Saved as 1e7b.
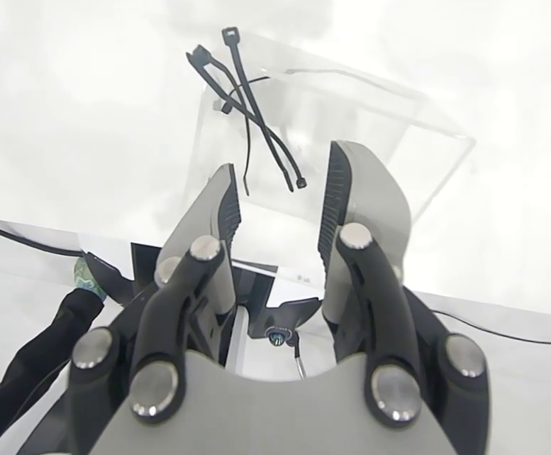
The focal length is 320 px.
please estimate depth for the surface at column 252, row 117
0.137 m.
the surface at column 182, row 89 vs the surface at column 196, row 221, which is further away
The surface at column 182, row 89.
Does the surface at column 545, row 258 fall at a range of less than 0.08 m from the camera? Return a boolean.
False
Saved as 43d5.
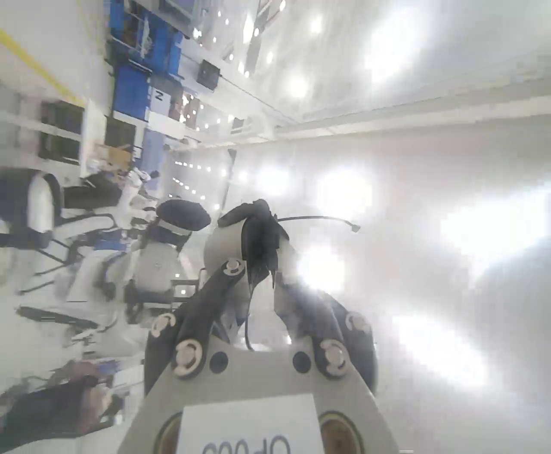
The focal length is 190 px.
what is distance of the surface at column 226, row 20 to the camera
4.874 m.
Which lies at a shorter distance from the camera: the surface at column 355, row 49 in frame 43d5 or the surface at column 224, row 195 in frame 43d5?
The surface at column 355, row 49 in frame 43d5.
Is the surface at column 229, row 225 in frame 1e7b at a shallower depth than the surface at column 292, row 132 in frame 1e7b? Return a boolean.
True
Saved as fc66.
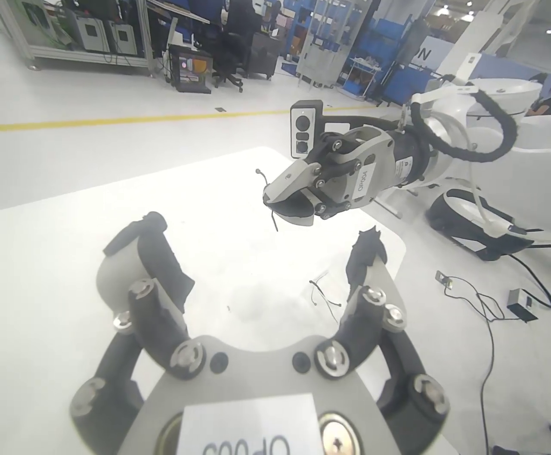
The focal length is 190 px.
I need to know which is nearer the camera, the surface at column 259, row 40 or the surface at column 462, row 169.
The surface at column 462, row 169.
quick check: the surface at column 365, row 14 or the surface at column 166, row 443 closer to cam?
The surface at column 166, row 443.
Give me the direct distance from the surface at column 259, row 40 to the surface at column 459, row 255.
4.339 m.
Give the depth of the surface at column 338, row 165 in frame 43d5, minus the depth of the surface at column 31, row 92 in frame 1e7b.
4.588 m.
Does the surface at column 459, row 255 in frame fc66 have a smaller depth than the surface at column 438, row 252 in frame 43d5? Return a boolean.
True
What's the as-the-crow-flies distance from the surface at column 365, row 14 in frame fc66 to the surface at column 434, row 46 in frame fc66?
1.662 m.
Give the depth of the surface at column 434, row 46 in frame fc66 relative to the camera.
4.259 m.
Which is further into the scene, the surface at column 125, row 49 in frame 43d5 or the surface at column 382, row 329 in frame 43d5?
The surface at column 125, row 49 in frame 43d5.
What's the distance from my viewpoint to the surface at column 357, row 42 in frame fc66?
4.616 m.
